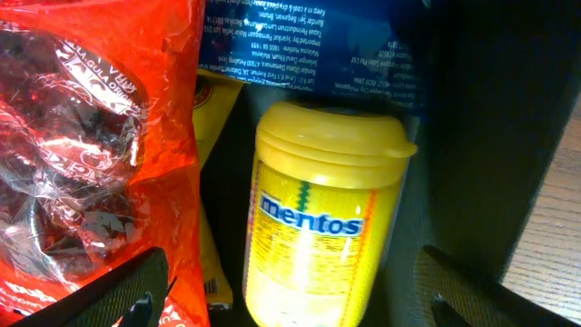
Comparing the point at (215, 191) with the point at (388, 222), the object at greater depth is the point at (215, 191).
Seen from the camera, the point at (193, 35) lies at a depth of 76 mm.
From the viewpoint of this photo, the point at (15, 264) is 92 mm away.
As the crow flies, the point at (215, 191) to the point at (460, 247) is 116 mm.
Behind the point at (175, 56), at a greater camera distance, sits the point at (360, 294), by 34 mm.
The camera sees the point at (460, 247) at a depth of 90 mm.
Going straight from the point at (388, 222) to the point at (15, 264) covers 122 mm.
